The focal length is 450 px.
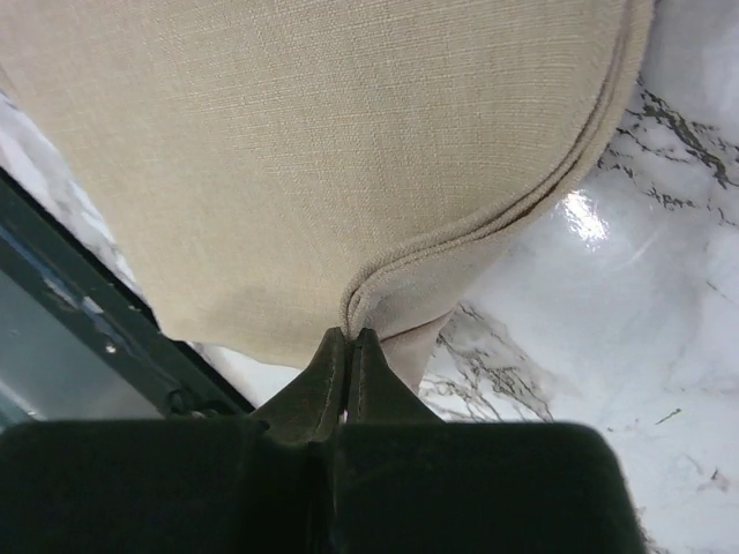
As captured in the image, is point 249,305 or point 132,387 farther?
point 132,387

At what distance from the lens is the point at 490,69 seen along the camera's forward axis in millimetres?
127

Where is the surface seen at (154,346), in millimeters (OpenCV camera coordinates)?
(-171, 53, 353)

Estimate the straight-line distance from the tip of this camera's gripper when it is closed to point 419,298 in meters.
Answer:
0.025

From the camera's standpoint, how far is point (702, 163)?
120mm

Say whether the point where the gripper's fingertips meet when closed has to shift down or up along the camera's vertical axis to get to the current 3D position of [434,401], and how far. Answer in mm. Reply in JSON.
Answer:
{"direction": "down", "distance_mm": 44}

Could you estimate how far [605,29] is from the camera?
11.1 cm

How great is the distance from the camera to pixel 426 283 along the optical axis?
146 millimetres

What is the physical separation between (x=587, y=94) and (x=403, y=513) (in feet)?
0.412

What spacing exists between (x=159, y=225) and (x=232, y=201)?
56mm

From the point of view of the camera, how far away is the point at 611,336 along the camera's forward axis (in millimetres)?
166

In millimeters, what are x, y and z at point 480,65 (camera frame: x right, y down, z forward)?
(31, -61, 128)

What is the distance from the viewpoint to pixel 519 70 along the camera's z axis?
124 millimetres

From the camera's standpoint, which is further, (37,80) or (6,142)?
(6,142)

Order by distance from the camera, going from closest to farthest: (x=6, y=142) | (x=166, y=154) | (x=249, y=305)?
(x=166, y=154)
(x=249, y=305)
(x=6, y=142)

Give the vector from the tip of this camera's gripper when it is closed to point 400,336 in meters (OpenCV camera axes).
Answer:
(0.016, 0.001, 0.014)

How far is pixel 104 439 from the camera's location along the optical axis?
0.034 metres

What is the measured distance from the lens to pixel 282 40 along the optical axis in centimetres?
14.7

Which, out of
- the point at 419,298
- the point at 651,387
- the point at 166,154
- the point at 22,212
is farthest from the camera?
the point at 22,212

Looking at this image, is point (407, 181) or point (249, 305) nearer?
point (407, 181)

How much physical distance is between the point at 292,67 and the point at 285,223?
2.53 inches

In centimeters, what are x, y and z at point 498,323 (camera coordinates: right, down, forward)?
(5.1, 1.8, 18.6)

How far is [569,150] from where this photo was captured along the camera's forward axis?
131 millimetres

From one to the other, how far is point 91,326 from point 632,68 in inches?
15.74

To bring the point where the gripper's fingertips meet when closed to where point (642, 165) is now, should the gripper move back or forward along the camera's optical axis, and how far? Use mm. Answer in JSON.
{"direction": "back", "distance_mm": 22}

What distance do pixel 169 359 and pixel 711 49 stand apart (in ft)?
1.195

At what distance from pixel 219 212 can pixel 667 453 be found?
221mm
